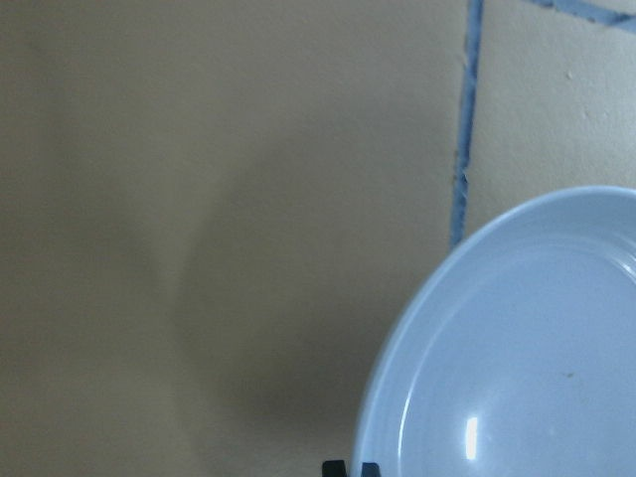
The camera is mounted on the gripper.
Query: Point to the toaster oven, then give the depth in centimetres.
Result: The camera can't see the toaster oven from here.
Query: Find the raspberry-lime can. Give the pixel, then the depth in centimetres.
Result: I can't find the raspberry-lime can in this picture.
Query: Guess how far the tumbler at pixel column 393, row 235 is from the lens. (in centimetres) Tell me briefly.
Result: I don't see a tumbler.
